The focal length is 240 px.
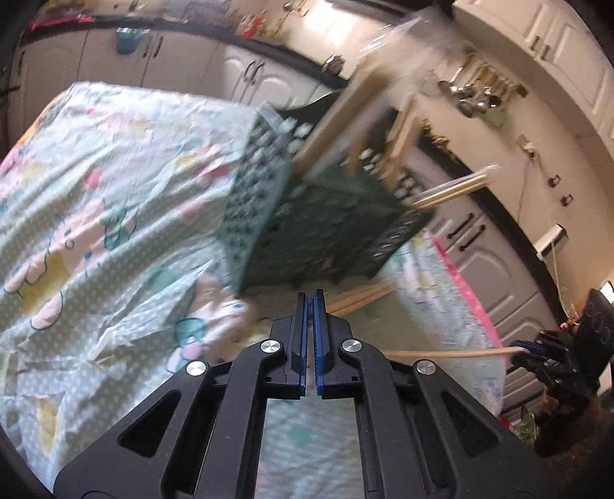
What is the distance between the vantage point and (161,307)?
0.439ft

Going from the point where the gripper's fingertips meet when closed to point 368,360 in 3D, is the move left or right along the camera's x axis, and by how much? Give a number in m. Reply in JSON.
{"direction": "right", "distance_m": 0.021}

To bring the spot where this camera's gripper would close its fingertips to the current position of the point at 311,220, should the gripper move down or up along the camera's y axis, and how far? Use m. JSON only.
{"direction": "up", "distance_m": 0.050}

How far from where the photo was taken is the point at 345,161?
0.578ft

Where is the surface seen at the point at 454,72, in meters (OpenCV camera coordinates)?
(0.816, -0.944, 0.843)

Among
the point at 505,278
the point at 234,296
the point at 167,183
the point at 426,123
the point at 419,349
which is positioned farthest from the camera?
the point at 426,123

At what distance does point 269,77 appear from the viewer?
903 mm

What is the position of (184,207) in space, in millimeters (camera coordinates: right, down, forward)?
(-113, -34, 196)

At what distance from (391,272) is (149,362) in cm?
29.1

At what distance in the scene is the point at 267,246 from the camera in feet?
0.493

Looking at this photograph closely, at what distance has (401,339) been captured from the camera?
227 millimetres

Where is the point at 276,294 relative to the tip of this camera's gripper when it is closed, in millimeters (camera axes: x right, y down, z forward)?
(-25, 7, 63)

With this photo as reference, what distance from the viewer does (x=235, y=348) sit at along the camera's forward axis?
14.3 cm

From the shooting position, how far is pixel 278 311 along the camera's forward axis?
0.181 m

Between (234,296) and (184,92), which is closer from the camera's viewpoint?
(234,296)

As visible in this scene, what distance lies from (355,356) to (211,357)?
10.2 centimetres

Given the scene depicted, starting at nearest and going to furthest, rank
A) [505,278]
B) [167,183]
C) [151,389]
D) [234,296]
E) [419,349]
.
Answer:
[151,389]
[234,296]
[167,183]
[419,349]
[505,278]

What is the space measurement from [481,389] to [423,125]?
111.3 centimetres

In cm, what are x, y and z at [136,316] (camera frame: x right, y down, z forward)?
(-11.1, 4.6, 11.9)

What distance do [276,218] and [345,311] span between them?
0.128 metres

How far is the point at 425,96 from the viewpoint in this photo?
1001mm

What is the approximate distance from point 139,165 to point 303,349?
25.4cm

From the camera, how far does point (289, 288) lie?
0.672ft

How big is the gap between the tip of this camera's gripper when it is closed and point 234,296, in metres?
0.068

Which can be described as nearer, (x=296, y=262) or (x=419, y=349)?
(x=296, y=262)

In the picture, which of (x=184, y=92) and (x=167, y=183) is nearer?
(x=167, y=183)

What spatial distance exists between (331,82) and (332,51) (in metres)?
0.780
